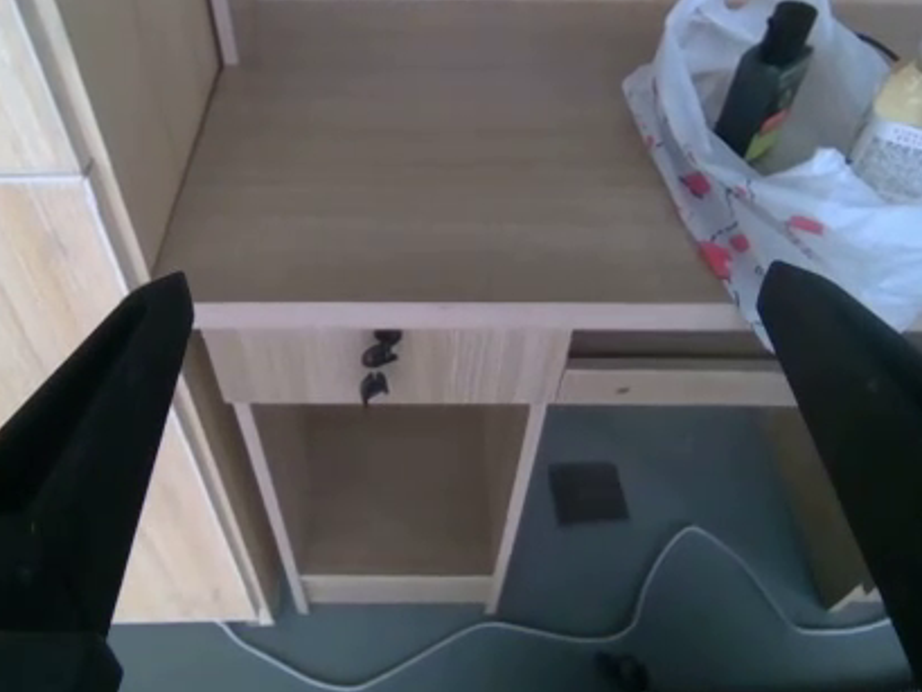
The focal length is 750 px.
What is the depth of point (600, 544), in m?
1.08
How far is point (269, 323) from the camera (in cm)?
53.1
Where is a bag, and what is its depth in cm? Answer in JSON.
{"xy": [801, 217], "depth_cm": 47.0}
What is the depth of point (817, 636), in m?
1.02
